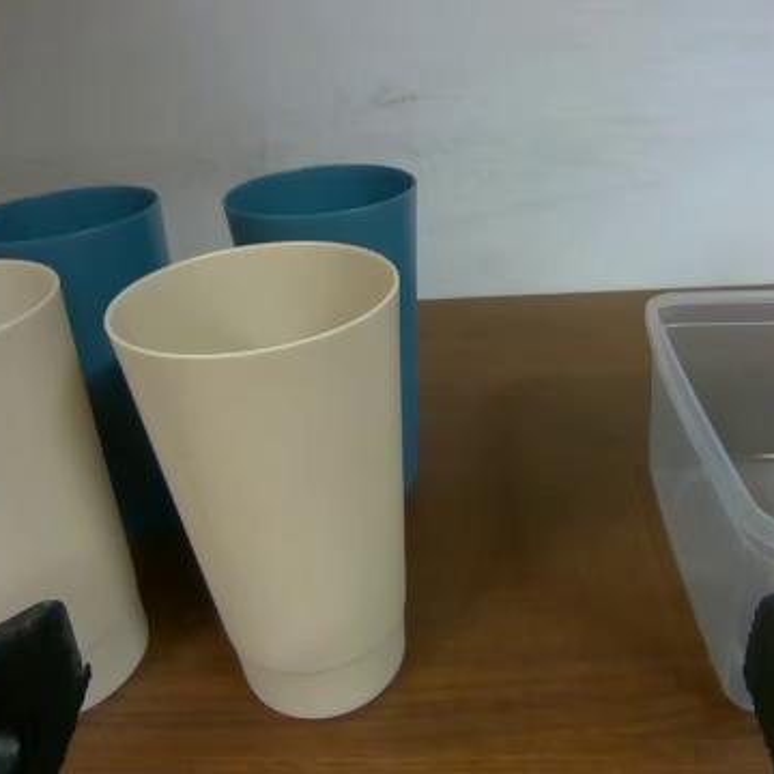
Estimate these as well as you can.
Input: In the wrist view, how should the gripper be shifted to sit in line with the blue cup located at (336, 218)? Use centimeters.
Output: 3.4 centimeters to the left, 0.9 centimeters up.
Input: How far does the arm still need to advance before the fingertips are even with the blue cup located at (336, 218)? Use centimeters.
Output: 21.5 centimeters.
